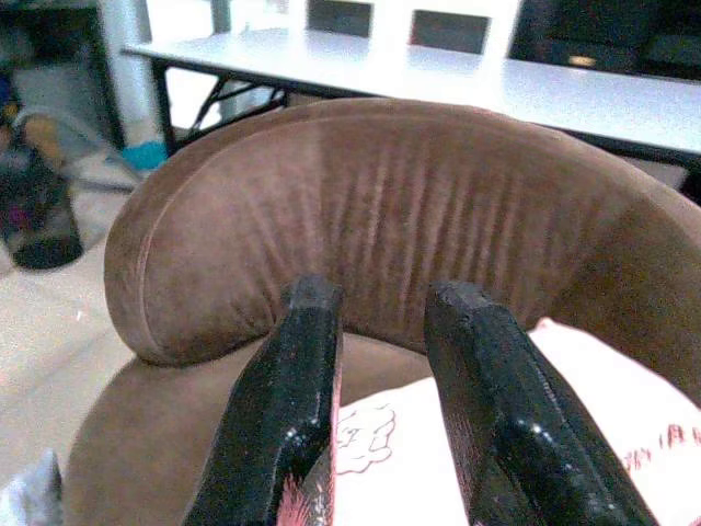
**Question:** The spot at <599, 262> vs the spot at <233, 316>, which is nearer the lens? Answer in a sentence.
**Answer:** The spot at <599, 262> and the spot at <233, 316> differ in depth, and the closer of them is the spot at <599, 262>.

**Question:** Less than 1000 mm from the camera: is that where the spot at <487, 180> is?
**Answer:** yes

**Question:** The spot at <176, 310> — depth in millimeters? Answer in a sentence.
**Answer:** Looking through the camera, the spot at <176, 310> is about 591 mm away.

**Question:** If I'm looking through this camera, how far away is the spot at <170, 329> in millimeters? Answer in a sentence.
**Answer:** The spot at <170, 329> is at a depth of 593 mm.

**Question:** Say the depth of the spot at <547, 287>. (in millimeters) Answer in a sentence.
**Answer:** The spot at <547, 287> has a depth from the camera of 587 mm.

